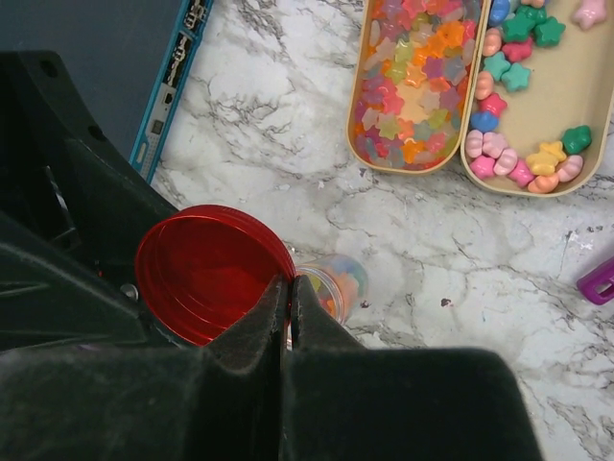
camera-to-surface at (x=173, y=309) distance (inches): 6.3
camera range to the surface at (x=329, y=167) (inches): 15.6
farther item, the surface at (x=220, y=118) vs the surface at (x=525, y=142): surface at (x=220, y=118)
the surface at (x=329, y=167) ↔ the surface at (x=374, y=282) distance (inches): 5.1
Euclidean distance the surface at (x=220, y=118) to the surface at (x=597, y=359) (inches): 17.6
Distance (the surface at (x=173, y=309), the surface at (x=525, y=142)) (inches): 12.7
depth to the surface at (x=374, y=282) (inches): 15.2
